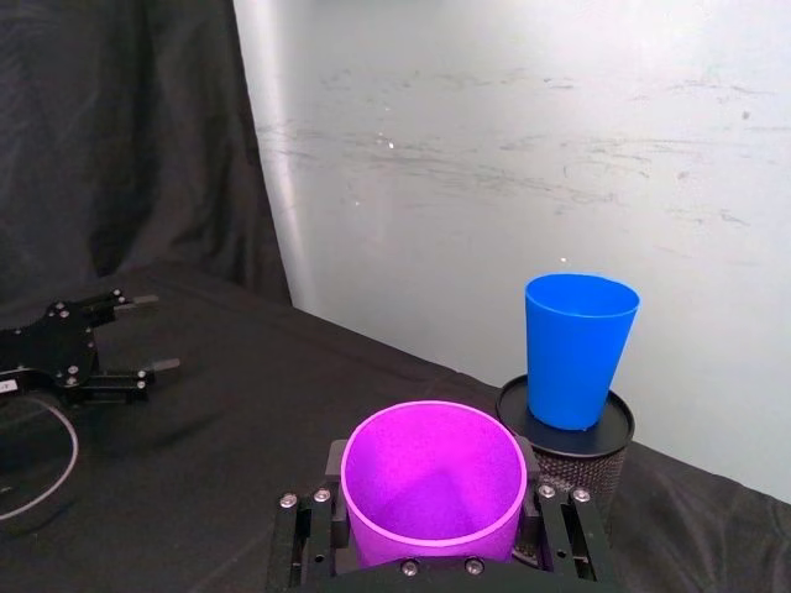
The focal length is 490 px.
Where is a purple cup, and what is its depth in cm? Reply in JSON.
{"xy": [433, 470], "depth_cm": 16.6}
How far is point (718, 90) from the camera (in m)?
0.538
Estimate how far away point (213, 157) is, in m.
0.867
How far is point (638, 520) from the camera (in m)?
0.345
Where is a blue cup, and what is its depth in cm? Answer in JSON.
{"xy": [597, 305], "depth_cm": 30.2}
